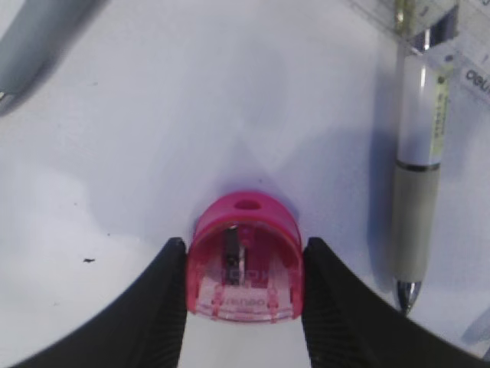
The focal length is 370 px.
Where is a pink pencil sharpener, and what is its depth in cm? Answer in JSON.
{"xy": [246, 260], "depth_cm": 11.0}
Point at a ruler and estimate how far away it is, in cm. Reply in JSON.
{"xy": [470, 46], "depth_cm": 9.4}
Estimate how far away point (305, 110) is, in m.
0.111
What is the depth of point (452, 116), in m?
0.110
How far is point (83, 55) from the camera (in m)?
0.108
